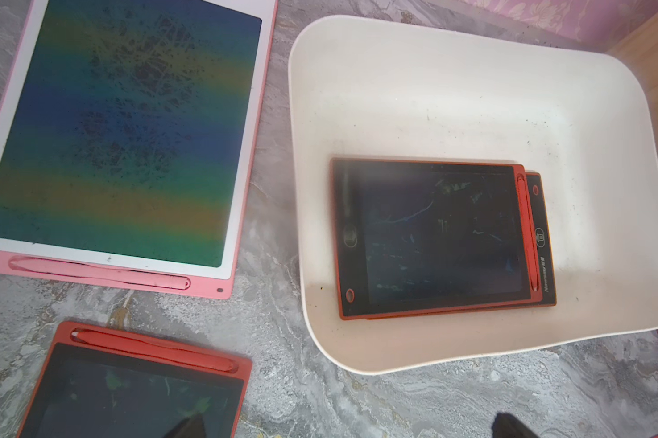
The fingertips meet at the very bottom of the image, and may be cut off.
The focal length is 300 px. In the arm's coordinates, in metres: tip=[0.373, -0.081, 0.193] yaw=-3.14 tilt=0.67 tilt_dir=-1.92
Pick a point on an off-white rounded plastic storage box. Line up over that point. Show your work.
Off-white rounded plastic storage box: at (398, 91)
Going straight down, the gripper lands at: (296, 353)
Offset right in the picture ≈ 0.095 m
Offset up in the picture ≈ 0.242 m
Picture right, in the arm's axes = (cos(yaw), sin(yaw)) = (cos(-3.14), sin(-3.14)) = (-1.000, -0.002)
Picture up, in the arm's axes = (-sin(yaw), cos(yaw)) = (0.002, -1.000)
Move = offset right × picture right + offset up × picture up = 0.095 × (-1.000, -0.002) + 0.242 × (0.002, -1.000) = (-0.095, -0.242) m
Target = tip + move = (0.373, -0.081) + (-0.095, -0.242) = (0.278, -0.323) m
Length of the move = √((-0.095)² + (-0.242)²) = 0.260 m
Lined up already (within 0.02 m)? 0.260 ≥ 0.02, so no
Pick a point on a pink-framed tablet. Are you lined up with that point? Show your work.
Pink-framed tablet: at (109, 194)
Going straight down, the gripper lands at: (296, 353)
Offset right in the picture ≈ -0.153 m
Offset up in the picture ≈ 0.122 m
Picture right, in the arm's axes = (cos(yaw), sin(yaw)) = (cos(-3.14), sin(-3.14)) = (-1.000, -0.002)
Picture up, in the arm's axes = (-sin(yaw), cos(yaw)) = (0.002, -1.000)
Move = offset right × picture right + offset up × picture up = -0.153 × (-1.000, -0.002) + 0.122 × (0.002, -1.000) = (0.153, -0.122) m
Target = tip + move = (0.373, -0.081) + (0.153, -0.122) = (0.526, -0.203) m
Length of the move = √(0.153² + (-0.122)²) = 0.196 m
Lined up (within 0.02 m)? 0.196 ≥ 0.02, so no
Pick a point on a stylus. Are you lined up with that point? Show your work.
Stylus: at (91, 337)
Going straight down, the gripper lands at: (296, 353)
Offset right in the picture ≈ -0.155 m
Offset up in the picture ≈ 0.016 m
Picture right, in the arm's axes = (cos(yaw), sin(yaw)) = (cos(-3.14), sin(-3.14)) = (-1.000, -0.002)
Picture up, in the arm's axes = (-sin(yaw), cos(yaw)) = (0.002, -1.000)
Move = offset right × picture right + offset up × picture up = -0.155 × (-1.000, -0.002) + 0.016 × (0.002, -1.000) = (0.155, -0.016) m
Target = tip + move = (0.373, -0.081) + (0.155, -0.016) = (0.528, -0.097) m
Length of the move = √(0.155² + (-0.016)²) = 0.156 m
Lined up (within 0.02 m)? 0.156 ≥ 0.02, so no
